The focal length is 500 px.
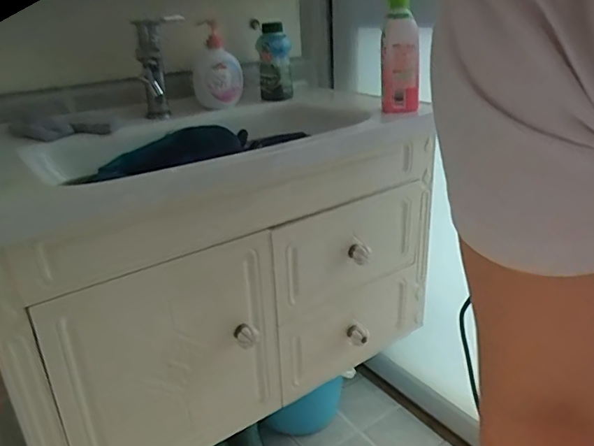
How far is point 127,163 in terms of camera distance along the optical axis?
2.942ft

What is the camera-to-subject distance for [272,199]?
0.731m

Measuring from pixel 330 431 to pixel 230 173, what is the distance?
0.834 m

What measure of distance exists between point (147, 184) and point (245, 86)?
0.498 meters

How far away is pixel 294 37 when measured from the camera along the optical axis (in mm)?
1166

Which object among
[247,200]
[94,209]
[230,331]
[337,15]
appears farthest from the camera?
[337,15]

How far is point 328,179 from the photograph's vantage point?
0.803 m

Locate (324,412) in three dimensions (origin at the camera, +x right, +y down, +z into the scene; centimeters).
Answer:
(7.1, 48.5, 127.2)

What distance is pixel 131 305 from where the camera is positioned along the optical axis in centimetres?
65.7

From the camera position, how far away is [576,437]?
0.930 ft

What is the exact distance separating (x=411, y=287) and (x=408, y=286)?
1.3 cm

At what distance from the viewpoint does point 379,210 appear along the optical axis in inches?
35.43

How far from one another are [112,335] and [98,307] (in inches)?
1.96

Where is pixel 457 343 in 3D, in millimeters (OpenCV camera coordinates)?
(369, 277, 1141)

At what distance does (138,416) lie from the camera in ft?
2.355

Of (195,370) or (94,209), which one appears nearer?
(94,209)

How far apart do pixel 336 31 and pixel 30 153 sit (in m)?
0.759

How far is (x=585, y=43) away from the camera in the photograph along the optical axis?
173 millimetres

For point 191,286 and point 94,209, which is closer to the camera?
point 94,209

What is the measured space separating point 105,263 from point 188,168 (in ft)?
0.521

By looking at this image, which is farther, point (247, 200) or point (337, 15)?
point (337, 15)

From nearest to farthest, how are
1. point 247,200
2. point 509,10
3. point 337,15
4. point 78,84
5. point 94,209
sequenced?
point 509,10 < point 94,209 < point 247,200 < point 78,84 < point 337,15

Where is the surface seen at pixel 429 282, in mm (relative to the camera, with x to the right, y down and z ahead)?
(291, 130, 1088)
